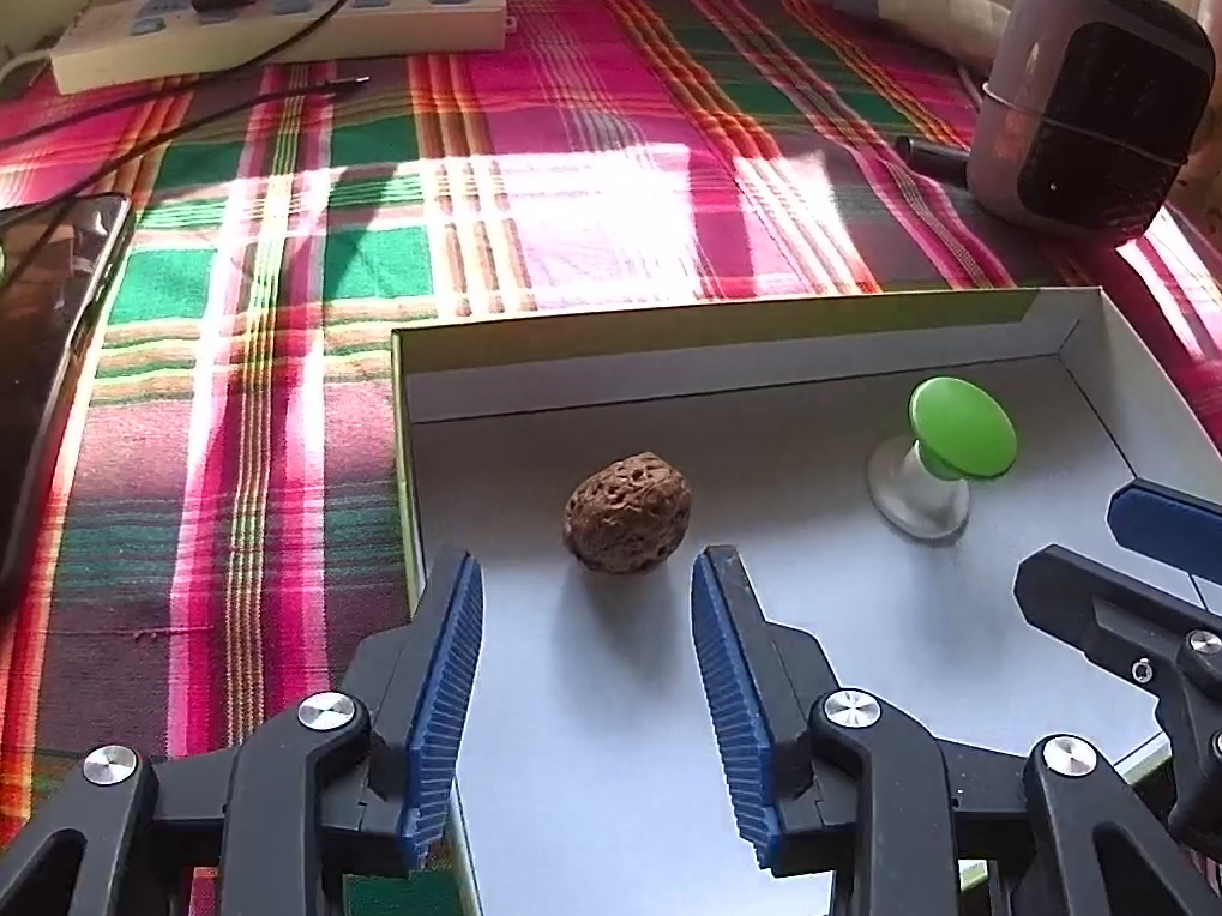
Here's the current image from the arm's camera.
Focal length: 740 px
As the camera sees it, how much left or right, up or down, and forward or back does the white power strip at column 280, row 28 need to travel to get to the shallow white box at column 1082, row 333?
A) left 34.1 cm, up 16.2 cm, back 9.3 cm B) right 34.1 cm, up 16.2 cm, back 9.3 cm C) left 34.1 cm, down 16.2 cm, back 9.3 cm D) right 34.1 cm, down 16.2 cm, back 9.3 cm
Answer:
D
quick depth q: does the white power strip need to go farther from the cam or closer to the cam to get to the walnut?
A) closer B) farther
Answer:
A
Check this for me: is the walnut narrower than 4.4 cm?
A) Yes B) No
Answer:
A
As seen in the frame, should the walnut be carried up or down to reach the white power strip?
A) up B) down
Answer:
A
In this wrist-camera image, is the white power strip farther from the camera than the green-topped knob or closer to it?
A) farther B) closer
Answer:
A
